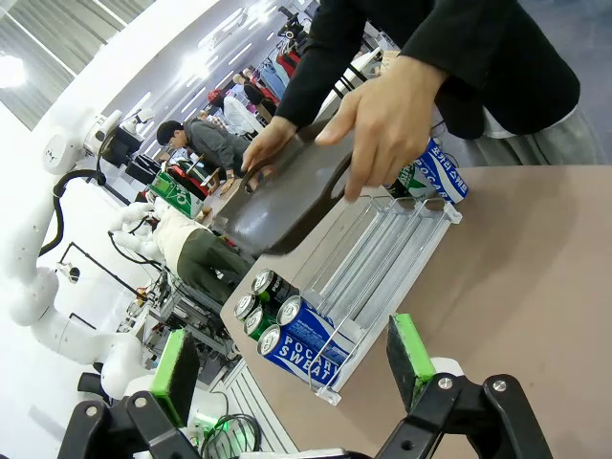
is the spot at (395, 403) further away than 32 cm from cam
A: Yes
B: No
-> A: Yes
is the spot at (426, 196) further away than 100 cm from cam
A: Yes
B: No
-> B: No
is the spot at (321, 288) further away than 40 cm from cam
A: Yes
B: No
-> A: Yes
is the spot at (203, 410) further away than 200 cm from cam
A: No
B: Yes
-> A: No
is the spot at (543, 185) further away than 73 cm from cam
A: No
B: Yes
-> A: No
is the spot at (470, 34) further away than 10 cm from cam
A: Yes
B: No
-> A: Yes
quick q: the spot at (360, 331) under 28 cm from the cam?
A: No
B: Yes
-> A: No
